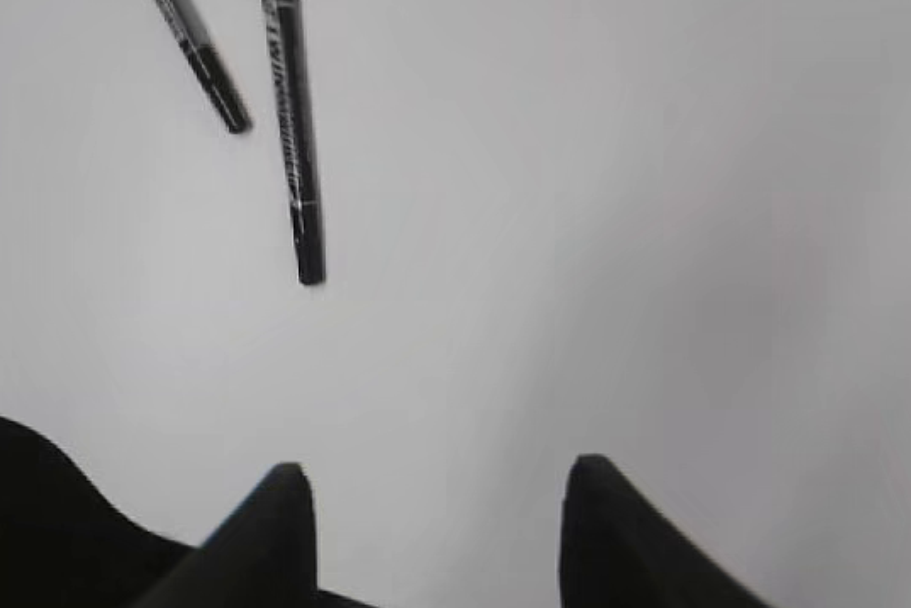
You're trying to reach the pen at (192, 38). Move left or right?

left

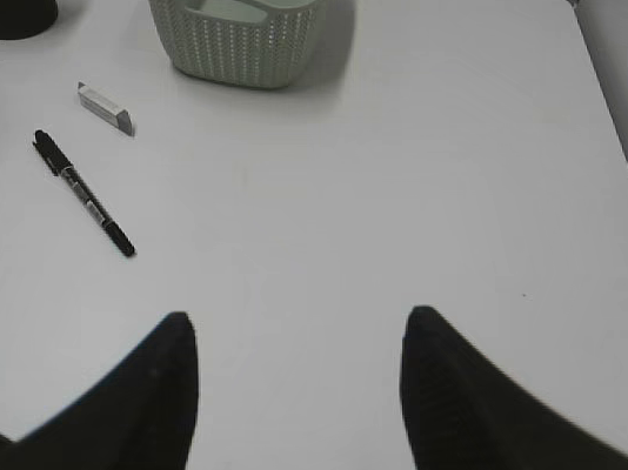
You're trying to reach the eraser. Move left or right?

left

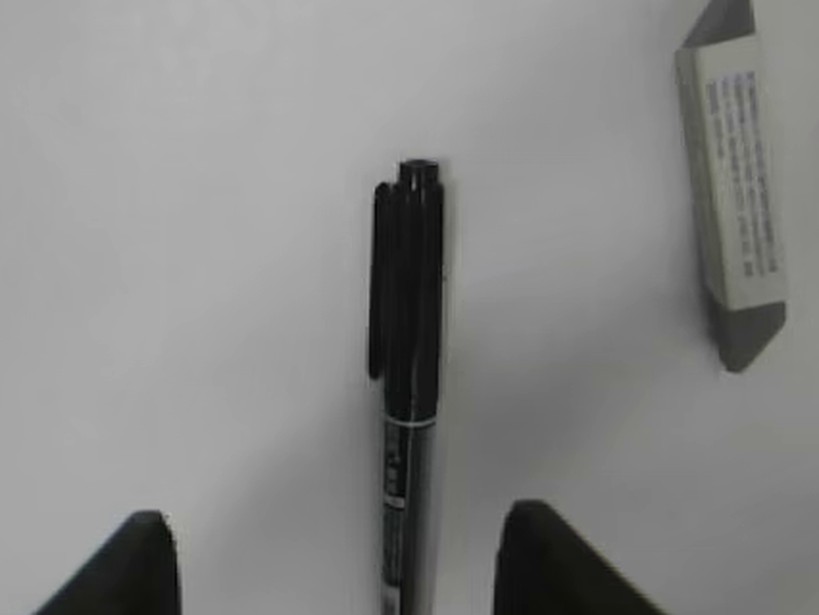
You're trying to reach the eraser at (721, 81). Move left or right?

right

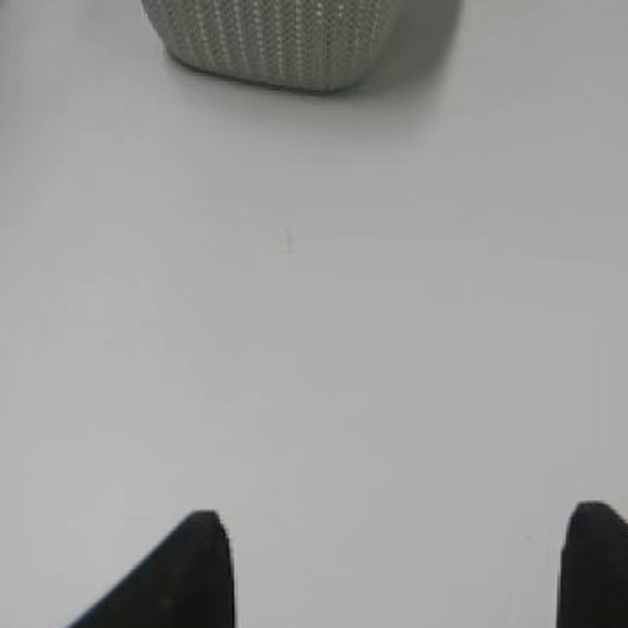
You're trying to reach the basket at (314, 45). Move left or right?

left

